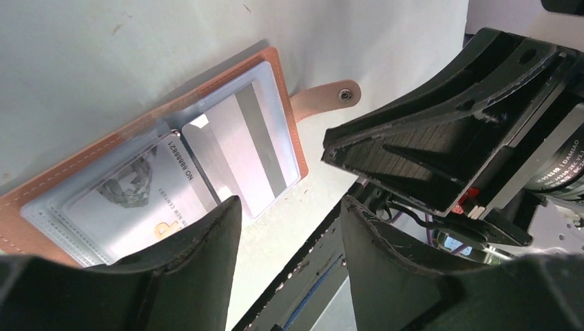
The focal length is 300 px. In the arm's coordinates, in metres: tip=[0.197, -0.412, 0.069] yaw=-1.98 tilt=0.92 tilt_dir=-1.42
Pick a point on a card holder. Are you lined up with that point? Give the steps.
Card holder: pixel (25, 241)
Going straight down, the gripper lands at: (231, 173)
Error right in the image ≈ -0.097 m
Error up in the image ≈ 0.002 m
Image right, in the arm's axes = (cos(yaw), sin(yaw)) = (cos(-1.98), sin(-1.98)) = (-0.398, -0.917)
Image up, in the arm's axes = (-sin(yaw), cos(yaw)) = (0.917, -0.398)
Move = error right × image right + error up × image up = -0.097 × (-0.398, -0.917) + 0.002 × (0.917, -0.398) = (0.040, 0.088) m
Target = tip + move = (0.197, -0.412) + (0.040, 0.088) = (0.237, -0.324) m
Length of the move = √(0.040² + 0.088²) = 0.097 m
Lined up (within 0.02 m)? 0.097 ≥ 0.02, so no
